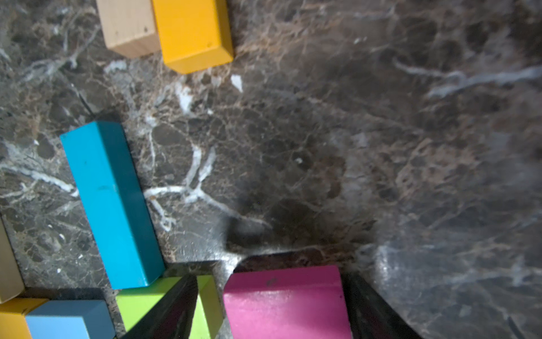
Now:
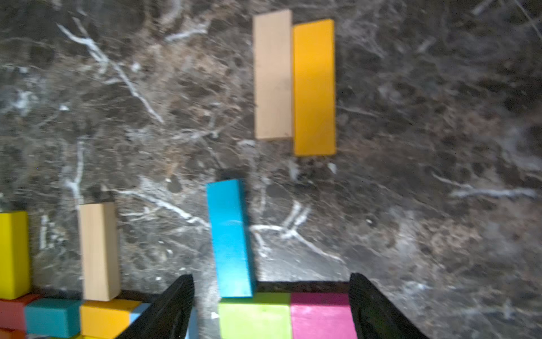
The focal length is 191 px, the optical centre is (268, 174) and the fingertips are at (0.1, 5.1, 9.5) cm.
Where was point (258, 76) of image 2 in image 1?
out of view
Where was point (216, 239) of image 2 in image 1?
[88, 213]
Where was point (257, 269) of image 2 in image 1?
[164, 248]
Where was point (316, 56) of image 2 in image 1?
out of view
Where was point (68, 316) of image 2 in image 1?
out of view
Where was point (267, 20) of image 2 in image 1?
out of view
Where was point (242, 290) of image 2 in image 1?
[137, 278]
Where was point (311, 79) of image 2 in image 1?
out of view
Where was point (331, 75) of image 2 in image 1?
out of view
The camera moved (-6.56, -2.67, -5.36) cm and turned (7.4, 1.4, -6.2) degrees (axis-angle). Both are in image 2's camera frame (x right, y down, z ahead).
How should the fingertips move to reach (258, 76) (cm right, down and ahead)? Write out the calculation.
Same point in image 1: out of view, so can't triangulate
Depth by eye ≈ 15.1 cm
Right of the camera ≈ -0.8 cm
Down from the camera ≈ -7.2 cm
From the fingertips = (right, down, depth) - fingertips = (-0.8, -7.2, 15.1) - (0.1, 5.1, 9.5) = (-0.9, -12.3, 5.6) cm
Is that point where the fingertips would close? no
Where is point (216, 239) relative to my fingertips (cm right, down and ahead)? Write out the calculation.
Same point in image 1: (88, 213)
Lens distortion: small
Corrected for the turn = (88, 213) rotated by (-7.4, -1.4, 6.2) degrees = (69, 219)
Shift in x = 69 - 216 = -147 px
Pixels from centre = 69 - 268 = -199 px
Depth = (focal length × move right - pixels from centre × move ahead) / shift = (191 × (-6.56) - (-199) × (-5.36)) / (-147) = (-1252.96 - 1066.64) / (-147) = -2319.6 / (-147) = 15.8 cm
Right of the camera ≈ -4.3 cm
Down from the camera ≈ 5.0 cm
From the fingertips = (right, down, depth) - fingertips = (-4.3, 5.0, 15.8) - (0.1, 5.1, 9.5) = (-4.4, -0.1, 6.3) cm
Is that point where the fingertips would close? no
